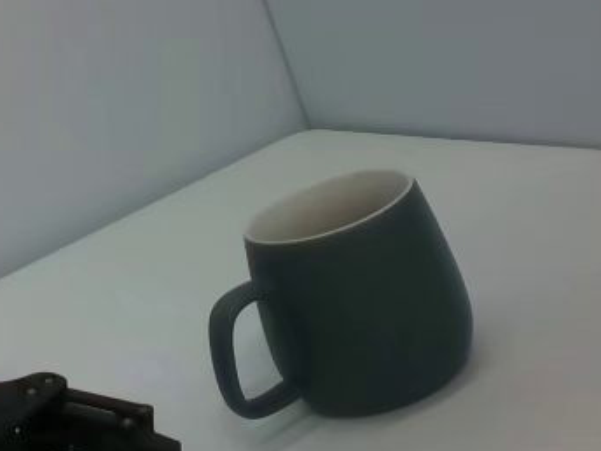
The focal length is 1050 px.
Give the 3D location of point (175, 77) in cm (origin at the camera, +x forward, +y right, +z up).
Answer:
(89.4, -10.6, 12.6)

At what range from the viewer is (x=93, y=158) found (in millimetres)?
867

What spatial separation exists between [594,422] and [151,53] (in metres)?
0.567

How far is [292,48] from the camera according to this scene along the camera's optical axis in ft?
3.000

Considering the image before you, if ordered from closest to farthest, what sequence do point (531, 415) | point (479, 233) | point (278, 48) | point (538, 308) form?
1. point (531, 415)
2. point (538, 308)
3. point (479, 233)
4. point (278, 48)

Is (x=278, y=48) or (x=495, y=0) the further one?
(x=278, y=48)

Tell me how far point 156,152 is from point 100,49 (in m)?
0.099

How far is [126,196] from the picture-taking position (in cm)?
88.9

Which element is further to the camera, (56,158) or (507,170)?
(56,158)

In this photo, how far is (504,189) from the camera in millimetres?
666

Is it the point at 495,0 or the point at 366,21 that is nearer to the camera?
the point at 495,0

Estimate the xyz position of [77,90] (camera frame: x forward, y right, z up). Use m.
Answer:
(0.850, -0.181, 0.110)

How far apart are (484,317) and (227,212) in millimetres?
324

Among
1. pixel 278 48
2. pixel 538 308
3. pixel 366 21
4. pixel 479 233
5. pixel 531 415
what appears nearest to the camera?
pixel 531 415

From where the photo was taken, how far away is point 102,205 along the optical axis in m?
0.878

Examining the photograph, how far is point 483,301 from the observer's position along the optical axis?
20.93 inches

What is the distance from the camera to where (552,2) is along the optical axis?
0.648 m

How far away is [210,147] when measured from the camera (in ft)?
3.022

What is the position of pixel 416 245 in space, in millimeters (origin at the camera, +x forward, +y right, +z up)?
(453, 49, -9)

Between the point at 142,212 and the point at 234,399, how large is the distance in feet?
1.445

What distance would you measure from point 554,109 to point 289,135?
31.8cm

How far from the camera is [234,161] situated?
0.935m

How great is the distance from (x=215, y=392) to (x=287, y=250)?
4.57 inches
